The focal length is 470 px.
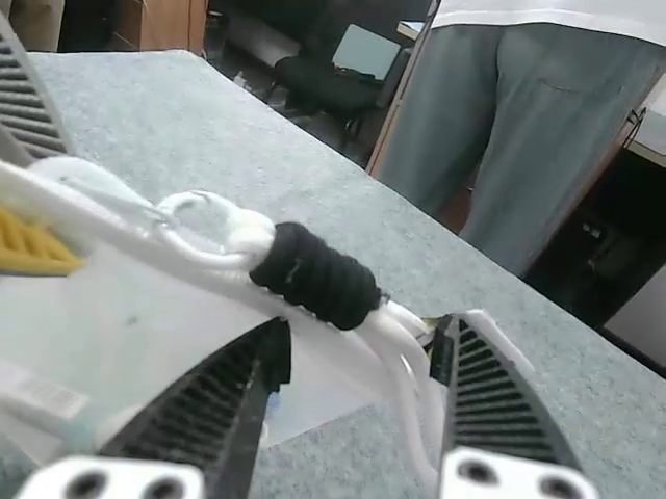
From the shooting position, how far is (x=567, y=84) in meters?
0.754

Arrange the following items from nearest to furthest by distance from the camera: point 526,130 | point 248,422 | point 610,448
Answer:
point 248,422 → point 610,448 → point 526,130

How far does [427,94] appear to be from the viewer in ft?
3.029

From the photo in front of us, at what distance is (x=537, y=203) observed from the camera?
0.874 meters

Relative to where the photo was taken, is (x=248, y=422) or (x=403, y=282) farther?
(x=403, y=282)

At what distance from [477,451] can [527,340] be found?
0.438 m

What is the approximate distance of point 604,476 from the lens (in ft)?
1.229

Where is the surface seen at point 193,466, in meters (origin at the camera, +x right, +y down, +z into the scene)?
(-0.023, 0.038, 0.080)

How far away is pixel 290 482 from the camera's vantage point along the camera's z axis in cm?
30.8

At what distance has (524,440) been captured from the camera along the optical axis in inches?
3.28

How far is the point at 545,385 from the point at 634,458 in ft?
0.285

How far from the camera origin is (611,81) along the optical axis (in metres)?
0.726

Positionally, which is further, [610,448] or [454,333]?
[610,448]

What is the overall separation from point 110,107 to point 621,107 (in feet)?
2.457

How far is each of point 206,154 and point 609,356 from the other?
0.502 m

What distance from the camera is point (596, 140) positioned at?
30.73 inches

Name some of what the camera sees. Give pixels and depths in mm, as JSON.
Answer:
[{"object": "black wrapping", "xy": [313, 274], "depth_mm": 126}]

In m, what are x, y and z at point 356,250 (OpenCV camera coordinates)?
(0.032, 0.007, 0.512)
